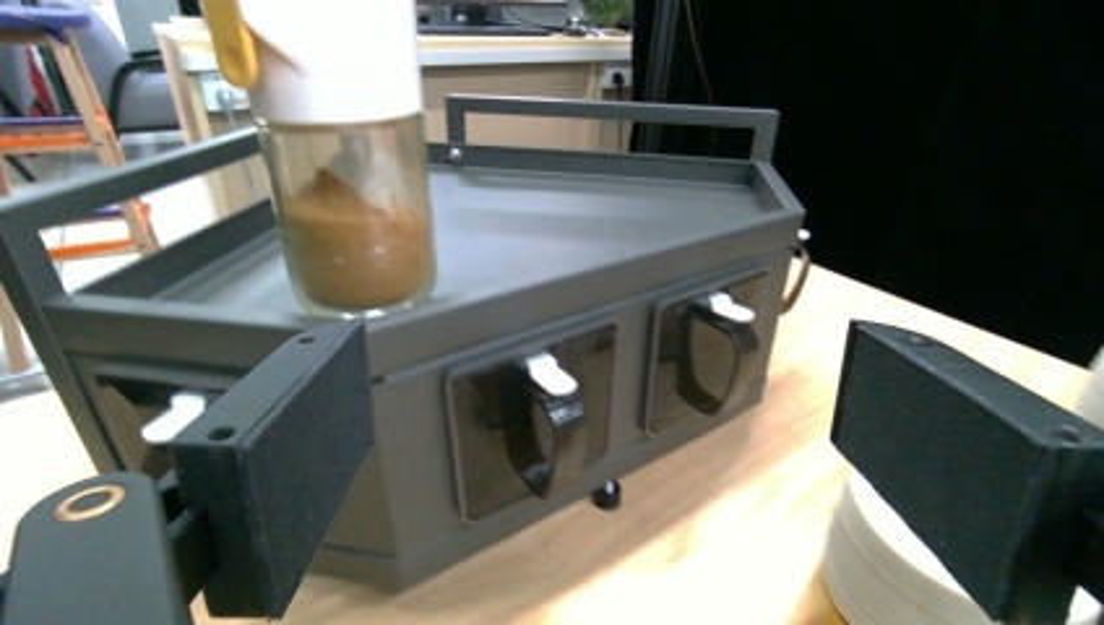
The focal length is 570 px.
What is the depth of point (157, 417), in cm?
20.4
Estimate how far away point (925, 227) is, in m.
1.072
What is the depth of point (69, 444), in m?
0.329
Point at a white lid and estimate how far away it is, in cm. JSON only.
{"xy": [339, 71], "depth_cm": 16.4}
